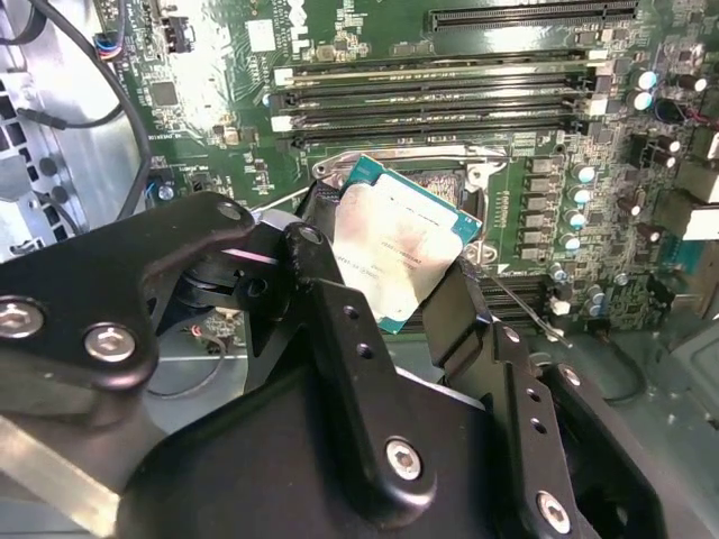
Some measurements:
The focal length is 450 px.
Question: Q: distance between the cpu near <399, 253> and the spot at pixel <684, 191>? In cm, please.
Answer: approximately 18.3 cm

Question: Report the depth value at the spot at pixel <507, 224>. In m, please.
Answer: approximately 0.254 m

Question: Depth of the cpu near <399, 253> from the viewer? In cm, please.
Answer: approximately 14.9 cm

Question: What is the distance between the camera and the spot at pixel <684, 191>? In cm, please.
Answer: approximately 23.2 cm

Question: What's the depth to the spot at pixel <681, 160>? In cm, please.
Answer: approximately 23.3 cm

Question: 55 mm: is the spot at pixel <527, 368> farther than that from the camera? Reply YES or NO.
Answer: YES

